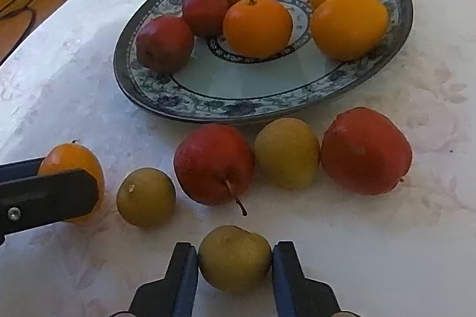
the loose red apple breadth	1.2 inches
the small yellow-brown pear near column 234, row 258 / the loose red apple near column 214, row 165 distance	1.4 inches
camera depth of the loose red apple	5.2 inches
